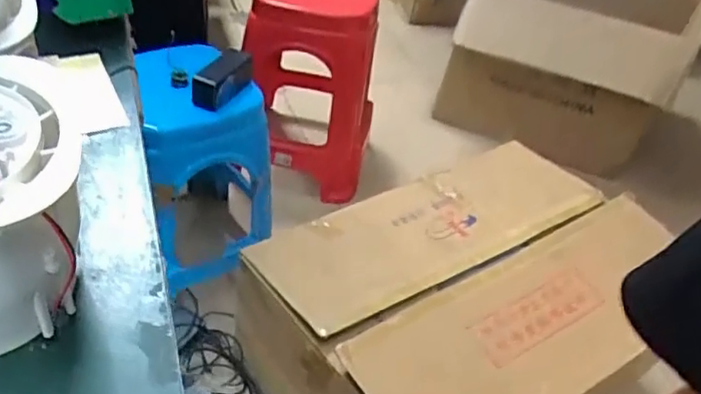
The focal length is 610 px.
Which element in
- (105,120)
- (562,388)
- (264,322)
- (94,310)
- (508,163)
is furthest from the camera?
(508,163)

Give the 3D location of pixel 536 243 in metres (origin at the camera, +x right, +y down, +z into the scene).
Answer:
(0.310, 0.083, 1.111)

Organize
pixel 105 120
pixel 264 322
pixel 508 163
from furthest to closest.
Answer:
pixel 508 163, pixel 264 322, pixel 105 120

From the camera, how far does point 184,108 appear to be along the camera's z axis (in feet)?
3.408

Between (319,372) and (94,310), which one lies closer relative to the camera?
(94,310)

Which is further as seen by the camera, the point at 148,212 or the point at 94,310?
the point at 148,212

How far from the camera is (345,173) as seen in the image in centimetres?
165.9

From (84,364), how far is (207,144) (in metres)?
0.845

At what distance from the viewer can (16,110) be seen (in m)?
0.274

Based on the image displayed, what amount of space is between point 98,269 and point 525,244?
0.906m

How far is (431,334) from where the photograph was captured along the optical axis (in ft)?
2.947

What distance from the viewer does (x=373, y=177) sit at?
1869 mm

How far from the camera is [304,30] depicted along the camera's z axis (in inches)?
55.72

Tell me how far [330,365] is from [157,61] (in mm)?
643

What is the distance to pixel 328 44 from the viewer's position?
1.482 meters

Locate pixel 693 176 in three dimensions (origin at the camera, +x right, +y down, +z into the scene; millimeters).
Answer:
(940, -47, 1925)

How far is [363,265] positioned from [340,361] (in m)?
0.211

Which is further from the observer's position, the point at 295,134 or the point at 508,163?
the point at 295,134

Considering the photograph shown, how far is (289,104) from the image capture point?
206.5 centimetres

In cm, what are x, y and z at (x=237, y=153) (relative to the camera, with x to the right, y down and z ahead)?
(-21.3, -8.3, 114.9)

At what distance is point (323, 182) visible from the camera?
1650 mm

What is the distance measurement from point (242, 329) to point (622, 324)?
61.6 centimetres

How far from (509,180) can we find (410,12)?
4.273ft
